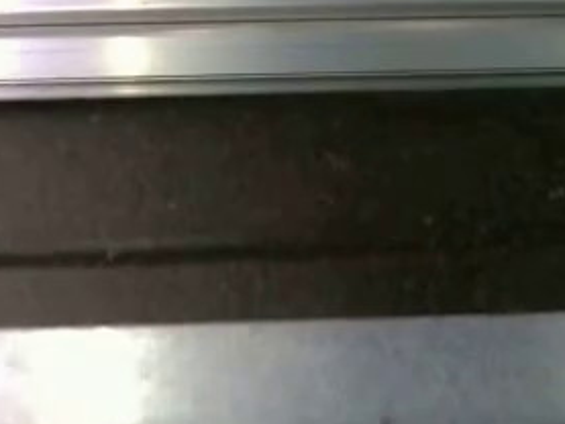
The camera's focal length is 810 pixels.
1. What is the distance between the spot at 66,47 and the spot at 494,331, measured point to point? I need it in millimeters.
It comes to 206 mm.
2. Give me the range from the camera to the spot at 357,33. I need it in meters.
That's 0.222 m.
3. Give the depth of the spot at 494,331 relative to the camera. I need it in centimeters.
Somewhere near 4.3 cm.
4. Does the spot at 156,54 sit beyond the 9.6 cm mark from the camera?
Yes.
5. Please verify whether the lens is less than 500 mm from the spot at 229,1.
Yes.
